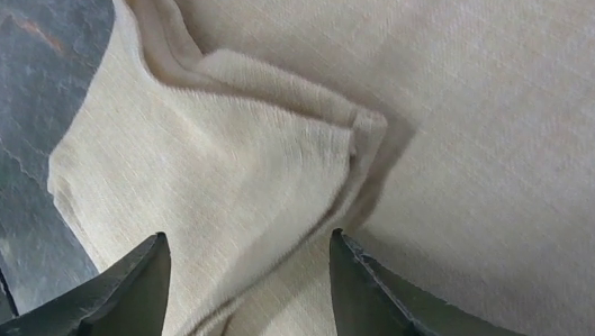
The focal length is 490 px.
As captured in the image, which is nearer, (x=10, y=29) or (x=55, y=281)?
(x=55, y=281)

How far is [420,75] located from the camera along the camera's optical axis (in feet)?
0.471

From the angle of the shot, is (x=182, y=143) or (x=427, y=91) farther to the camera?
(x=182, y=143)

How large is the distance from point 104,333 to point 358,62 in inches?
4.31

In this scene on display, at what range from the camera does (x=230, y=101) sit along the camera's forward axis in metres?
0.156

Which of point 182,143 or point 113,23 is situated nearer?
point 182,143

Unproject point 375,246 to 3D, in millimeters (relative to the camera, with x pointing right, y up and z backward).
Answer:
(24, -25, -152)

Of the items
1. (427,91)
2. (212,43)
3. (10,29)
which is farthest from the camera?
(10,29)

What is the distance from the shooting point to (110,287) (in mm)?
96

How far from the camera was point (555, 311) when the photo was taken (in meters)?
0.125

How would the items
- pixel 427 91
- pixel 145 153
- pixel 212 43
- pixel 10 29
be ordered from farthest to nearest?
pixel 10 29 → pixel 145 153 → pixel 212 43 → pixel 427 91

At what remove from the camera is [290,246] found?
156 mm

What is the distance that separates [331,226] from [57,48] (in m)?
0.199

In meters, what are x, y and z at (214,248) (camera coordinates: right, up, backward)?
(-0.034, -0.033, -0.192)

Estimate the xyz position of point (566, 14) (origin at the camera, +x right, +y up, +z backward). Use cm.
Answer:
(6.4, 3.7, -12.4)

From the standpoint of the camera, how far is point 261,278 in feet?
0.537

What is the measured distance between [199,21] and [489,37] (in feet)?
0.367

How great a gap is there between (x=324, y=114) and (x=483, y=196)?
5.0cm

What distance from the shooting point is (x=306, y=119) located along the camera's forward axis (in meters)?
0.146

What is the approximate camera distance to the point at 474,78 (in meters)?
0.135

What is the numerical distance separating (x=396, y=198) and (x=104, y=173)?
156 mm

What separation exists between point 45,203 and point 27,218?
2.7cm

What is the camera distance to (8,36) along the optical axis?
29.9 cm
